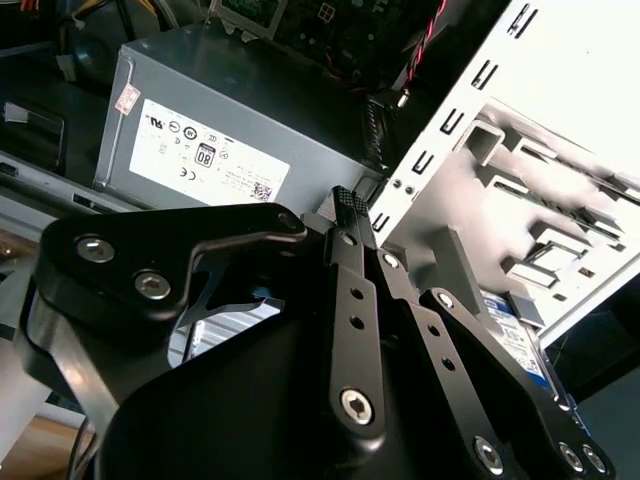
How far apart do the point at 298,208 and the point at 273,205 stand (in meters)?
0.099

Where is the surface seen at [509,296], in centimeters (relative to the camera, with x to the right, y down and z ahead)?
(20.9, 6.4, 43.1)

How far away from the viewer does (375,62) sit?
11.86 inches

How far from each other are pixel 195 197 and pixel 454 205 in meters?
0.256

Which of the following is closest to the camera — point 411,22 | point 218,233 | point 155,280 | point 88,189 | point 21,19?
point 155,280

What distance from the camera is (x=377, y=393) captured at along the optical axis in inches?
2.70

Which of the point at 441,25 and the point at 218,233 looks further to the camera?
the point at 441,25

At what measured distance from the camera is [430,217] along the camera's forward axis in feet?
1.279

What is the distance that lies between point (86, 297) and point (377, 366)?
53mm

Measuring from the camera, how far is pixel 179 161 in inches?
8.17

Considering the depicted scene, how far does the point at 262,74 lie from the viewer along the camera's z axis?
242mm

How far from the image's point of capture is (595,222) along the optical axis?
1.167 ft

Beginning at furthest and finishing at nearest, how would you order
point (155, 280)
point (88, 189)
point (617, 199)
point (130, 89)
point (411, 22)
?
1. point (617, 199)
2. point (411, 22)
3. point (88, 189)
4. point (130, 89)
5. point (155, 280)

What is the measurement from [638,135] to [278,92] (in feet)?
1.058

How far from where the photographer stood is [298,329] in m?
0.086

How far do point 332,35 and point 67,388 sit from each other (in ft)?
0.933

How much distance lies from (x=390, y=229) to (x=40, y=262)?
162mm

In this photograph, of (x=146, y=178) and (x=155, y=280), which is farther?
(x=146, y=178)

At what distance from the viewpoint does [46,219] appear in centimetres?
21.8

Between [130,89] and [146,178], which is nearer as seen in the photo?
[130,89]

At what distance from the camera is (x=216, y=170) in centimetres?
20.9

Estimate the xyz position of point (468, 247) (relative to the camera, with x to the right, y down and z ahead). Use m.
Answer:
(0.154, 0.010, 0.406)

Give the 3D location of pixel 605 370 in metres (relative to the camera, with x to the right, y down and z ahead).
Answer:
(1.210, 0.559, 1.651)
